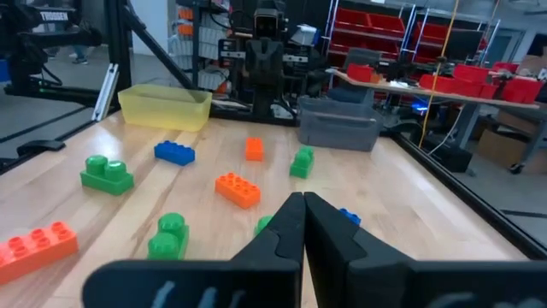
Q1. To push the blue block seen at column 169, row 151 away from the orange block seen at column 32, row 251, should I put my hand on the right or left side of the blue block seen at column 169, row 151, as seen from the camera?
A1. left

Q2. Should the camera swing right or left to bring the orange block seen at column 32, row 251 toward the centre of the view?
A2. left

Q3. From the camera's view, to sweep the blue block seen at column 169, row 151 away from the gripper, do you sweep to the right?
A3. no

